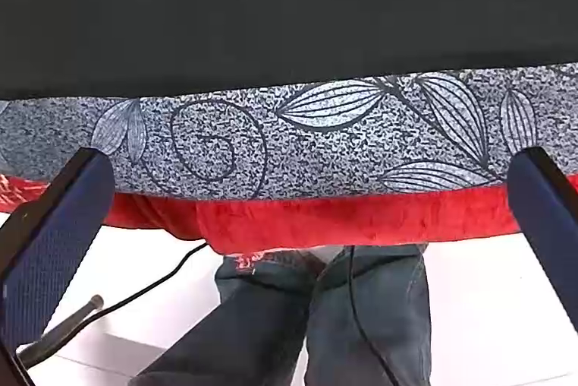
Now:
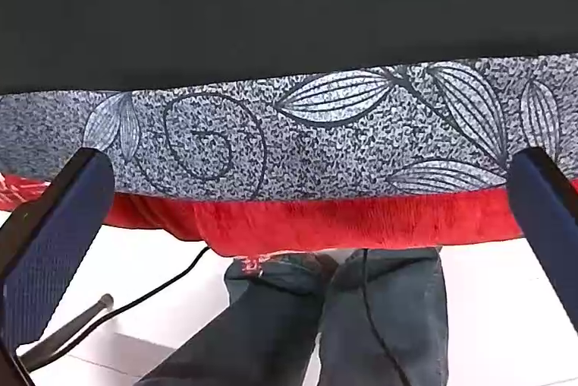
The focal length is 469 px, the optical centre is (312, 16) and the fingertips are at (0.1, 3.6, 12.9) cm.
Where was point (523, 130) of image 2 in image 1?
[502, 134]
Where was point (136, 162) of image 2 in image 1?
[142, 164]
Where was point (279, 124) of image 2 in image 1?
[279, 129]
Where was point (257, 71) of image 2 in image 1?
[258, 80]
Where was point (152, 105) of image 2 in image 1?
[159, 111]
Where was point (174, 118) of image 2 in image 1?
[180, 123]
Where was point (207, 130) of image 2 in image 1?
[212, 135]
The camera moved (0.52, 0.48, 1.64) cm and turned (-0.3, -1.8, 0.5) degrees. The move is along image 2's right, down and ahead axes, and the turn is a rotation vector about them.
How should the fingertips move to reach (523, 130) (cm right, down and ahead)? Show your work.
Match in image 1: (502, 134)
Lens distortion: too large to triangulate
Depth ~ 16.9 cm
Right of the camera ~ 8.4 cm
Down from the camera ~ 4.5 cm
From the fingertips = (right, down, depth) - fingertips = (8.4, 4.5, 16.9) - (0.1, 3.6, 12.9) = (8.3, 0.9, 4.0) cm
If I closed now, would that point be between the fingertips? no
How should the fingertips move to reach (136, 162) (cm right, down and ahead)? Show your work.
Match in image 1: (142, 164)
Lens distortion: significant, but it mostly cancels in the depth
Corrected for the turn = (142, 164) rotated by (0.3, 1.8, -0.5) degrees = (160, 161)
Parallax in x = 160 - 136 = 24 px
Pixels from centre = 160 - 312 = -152 px
Depth = (focal length * move right - pixels from centre * move ahead) / parallax = (469 * 0.52 - (-152) * 1.64) / 24 = (243.88 - (-249.28)) / 24 = 493.16 / 24 = 20.5 cm
Right of the camera ~ -8.4 cm
Down from the camera ~ 6.9 cm
From the fingertips = (right, down, depth) - fingertips = (-8.4, 6.9, 20.5) - (0.1, 3.6, 12.9) = (-8.5, 3.3, 7.6) cm
If I closed now, would that point be between the fingertips? no
